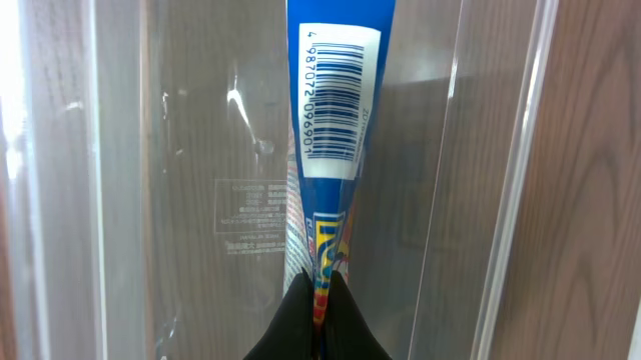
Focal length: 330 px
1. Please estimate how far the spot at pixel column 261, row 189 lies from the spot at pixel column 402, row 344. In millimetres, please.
159mm
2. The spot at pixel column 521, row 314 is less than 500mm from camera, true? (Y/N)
Y
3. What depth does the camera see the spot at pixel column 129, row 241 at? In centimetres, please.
16.0cm
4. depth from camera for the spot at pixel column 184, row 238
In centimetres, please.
16.8cm
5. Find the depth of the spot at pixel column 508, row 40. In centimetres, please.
21.5cm
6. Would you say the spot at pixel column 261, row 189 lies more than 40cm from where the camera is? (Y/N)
N
